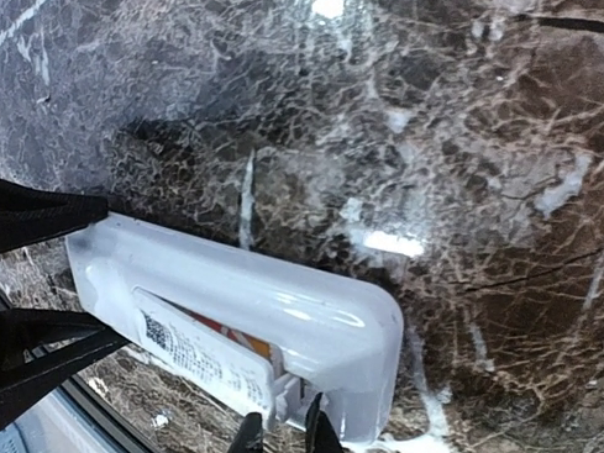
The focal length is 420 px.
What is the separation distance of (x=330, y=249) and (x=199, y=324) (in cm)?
4.0

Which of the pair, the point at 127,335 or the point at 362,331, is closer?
the point at 362,331

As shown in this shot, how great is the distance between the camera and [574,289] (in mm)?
77

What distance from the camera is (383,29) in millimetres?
82

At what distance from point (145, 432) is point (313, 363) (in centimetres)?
17.3

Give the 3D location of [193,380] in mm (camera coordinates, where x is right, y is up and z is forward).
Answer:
(-31, -45, 114)

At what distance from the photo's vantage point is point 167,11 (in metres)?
0.111

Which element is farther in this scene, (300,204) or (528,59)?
(300,204)

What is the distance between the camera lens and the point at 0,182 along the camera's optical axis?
0.138m

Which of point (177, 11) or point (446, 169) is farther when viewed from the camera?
point (177, 11)

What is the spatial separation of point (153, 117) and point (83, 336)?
106mm

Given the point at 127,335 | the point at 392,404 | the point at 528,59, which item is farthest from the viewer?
the point at 127,335

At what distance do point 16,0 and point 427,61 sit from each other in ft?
0.679

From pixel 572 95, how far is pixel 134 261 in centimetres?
12.3

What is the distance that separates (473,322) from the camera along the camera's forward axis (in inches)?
3.61

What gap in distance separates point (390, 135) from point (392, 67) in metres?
0.015

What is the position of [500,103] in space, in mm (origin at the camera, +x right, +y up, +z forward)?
(39, 24, 75)

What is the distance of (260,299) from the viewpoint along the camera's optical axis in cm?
10.0

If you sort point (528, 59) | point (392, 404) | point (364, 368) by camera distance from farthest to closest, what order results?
1. point (392, 404)
2. point (364, 368)
3. point (528, 59)

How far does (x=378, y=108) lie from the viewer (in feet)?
0.292

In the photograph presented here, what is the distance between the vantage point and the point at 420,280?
96mm

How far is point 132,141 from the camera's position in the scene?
13.7 centimetres

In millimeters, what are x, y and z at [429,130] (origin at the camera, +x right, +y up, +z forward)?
(27, 20, 84)
